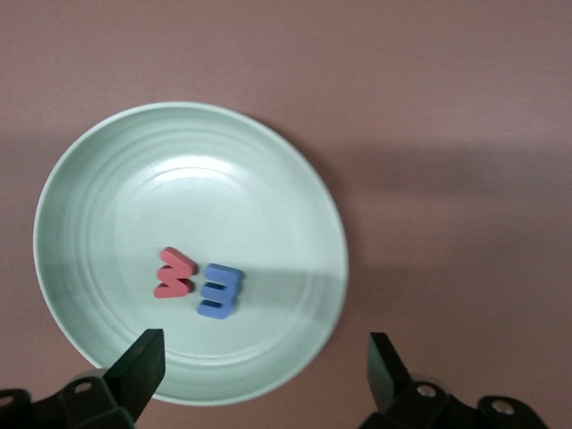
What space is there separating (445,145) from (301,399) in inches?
8.28

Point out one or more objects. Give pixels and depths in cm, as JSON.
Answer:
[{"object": "green plate", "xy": [81, 188], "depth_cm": 22.3}]

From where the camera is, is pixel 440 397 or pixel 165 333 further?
pixel 165 333

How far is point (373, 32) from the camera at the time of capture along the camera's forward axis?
0.207 m

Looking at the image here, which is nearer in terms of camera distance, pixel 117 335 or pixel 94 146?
pixel 94 146

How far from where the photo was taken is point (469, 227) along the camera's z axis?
0.229 meters

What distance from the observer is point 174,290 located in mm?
239

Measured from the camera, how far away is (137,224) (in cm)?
23.6

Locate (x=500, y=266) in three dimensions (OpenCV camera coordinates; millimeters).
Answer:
(144, 33, 233)

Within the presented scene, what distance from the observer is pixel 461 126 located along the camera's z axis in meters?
0.216

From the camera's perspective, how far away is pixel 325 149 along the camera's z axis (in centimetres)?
22.3

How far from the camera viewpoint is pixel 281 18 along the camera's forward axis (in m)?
0.209

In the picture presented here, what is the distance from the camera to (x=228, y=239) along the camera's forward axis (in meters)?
0.235

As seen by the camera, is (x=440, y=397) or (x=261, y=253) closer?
(x=440, y=397)

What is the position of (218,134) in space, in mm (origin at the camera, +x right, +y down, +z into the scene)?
(-43, -51, 212)

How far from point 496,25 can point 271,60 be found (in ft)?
0.443

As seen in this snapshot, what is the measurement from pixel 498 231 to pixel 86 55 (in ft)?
0.957

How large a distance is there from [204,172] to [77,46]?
0.113 meters
